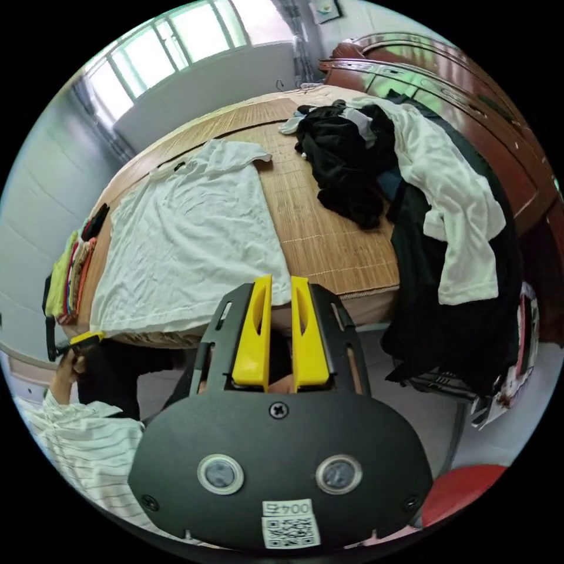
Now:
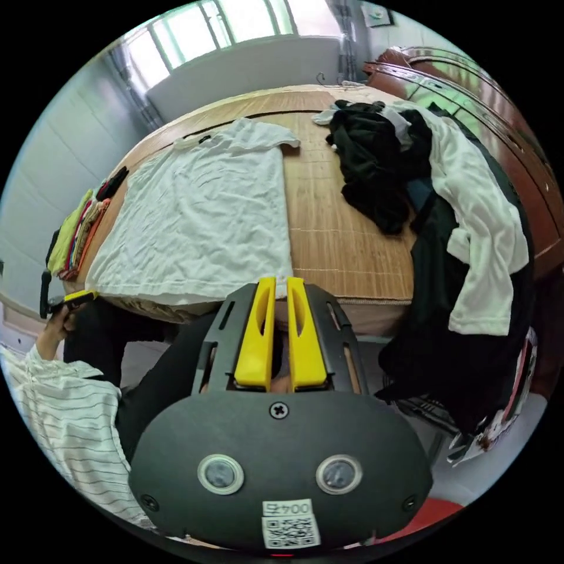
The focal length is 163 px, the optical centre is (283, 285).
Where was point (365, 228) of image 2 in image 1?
[345, 228]
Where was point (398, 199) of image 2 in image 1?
[371, 195]
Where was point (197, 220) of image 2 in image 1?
[189, 247]
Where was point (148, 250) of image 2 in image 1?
[148, 282]
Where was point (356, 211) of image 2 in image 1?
[334, 214]
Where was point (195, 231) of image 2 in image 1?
[191, 257]
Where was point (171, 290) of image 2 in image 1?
[181, 316]
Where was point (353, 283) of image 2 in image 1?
[343, 280]
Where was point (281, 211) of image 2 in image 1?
[268, 225]
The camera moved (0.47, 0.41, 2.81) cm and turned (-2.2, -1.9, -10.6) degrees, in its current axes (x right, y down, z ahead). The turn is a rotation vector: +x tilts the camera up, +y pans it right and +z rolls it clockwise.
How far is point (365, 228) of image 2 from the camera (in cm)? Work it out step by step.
Match in image 1: (345, 228)
Lens distortion: too large to triangulate
Depth by eye ~ 27.5 cm
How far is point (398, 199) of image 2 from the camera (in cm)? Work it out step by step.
Match in image 1: (371, 195)
Lens distortion: too large to triangulate
Depth by eye ~ 25.6 cm
